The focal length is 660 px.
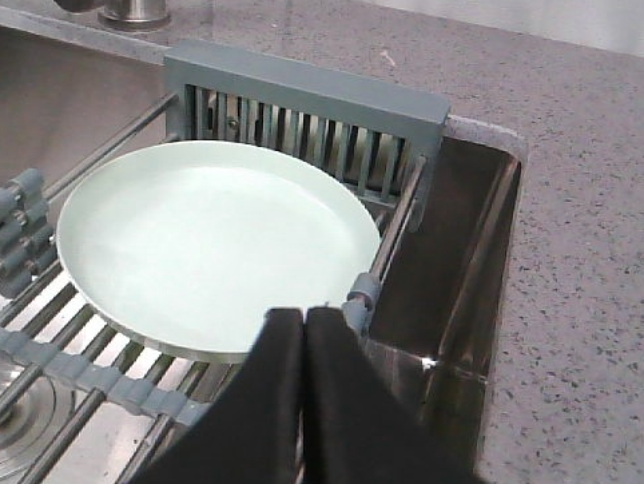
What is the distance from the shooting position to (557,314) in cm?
27.3

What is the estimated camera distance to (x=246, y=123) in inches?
17.78

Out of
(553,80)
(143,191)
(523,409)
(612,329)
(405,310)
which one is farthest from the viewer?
(405,310)

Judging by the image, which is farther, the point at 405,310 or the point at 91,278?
the point at 405,310

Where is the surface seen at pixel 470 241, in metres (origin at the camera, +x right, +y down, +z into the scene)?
(0.100, 0.000, 0.446)

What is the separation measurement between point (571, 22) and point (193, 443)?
0.559 metres

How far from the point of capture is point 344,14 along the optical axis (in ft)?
1.798

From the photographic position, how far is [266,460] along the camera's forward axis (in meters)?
0.072

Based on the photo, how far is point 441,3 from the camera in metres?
0.561

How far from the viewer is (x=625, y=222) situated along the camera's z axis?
0.329 m

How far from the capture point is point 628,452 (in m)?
0.222

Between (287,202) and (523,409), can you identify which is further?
(287,202)

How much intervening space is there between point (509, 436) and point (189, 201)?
259mm

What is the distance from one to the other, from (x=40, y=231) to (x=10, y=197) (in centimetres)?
3.3

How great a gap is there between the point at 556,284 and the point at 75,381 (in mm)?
217

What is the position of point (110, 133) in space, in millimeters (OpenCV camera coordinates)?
(-167, -86, 513)

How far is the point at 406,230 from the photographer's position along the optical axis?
444 millimetres

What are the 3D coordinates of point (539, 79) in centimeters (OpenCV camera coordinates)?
(15.5, -11.6, 46.9)

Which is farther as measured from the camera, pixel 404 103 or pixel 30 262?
pixel 404 103

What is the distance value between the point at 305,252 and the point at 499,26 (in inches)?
11.81

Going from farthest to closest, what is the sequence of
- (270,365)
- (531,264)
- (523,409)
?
1. (531,264)
2. (523,409)
3. (270,365)

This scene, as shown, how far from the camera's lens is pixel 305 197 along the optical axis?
0.435m

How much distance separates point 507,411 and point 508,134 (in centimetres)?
21.7
